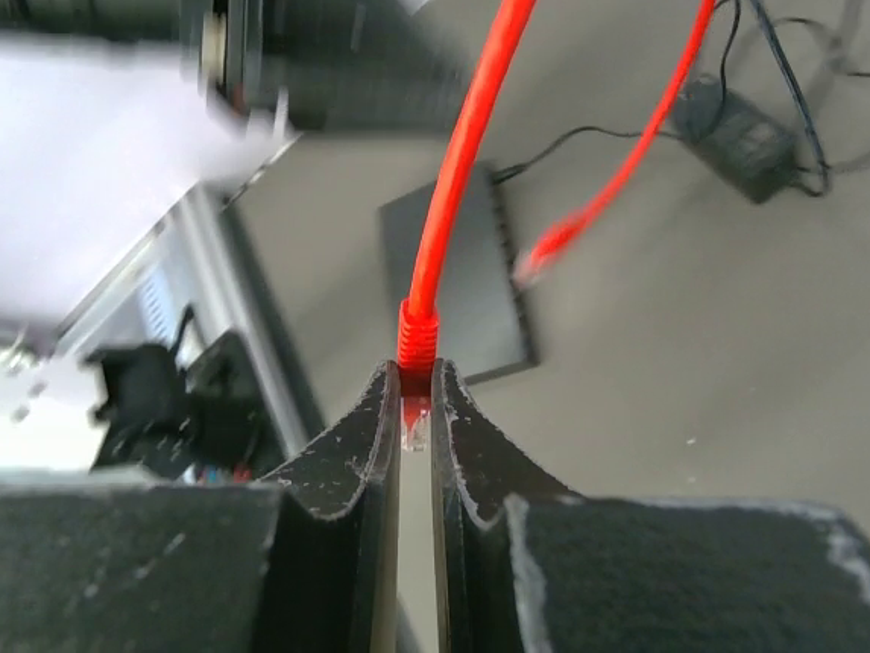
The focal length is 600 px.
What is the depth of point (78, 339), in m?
0.723
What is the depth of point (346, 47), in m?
0.196
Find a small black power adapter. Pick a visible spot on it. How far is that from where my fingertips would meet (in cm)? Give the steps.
Where the fingertips would meet: at (419, 374), depth: about 14.9 cm
Small black power adapter: at (729, 132), depth: about 33.7 cm
Forward = object depth - fingertip depth = 33.7 - 14.9 = 18.8 cm
Right of the fingertips: about 17.2 cm
Down from the fingertips: about -11.2 cm
Straight-line distance = sqrt(forward^2 + right^2 + down^2) = sqrt(18.8^2 + 17.2^2 + (-11.2)^2) = 27.8 cm
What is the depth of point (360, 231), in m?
0.526
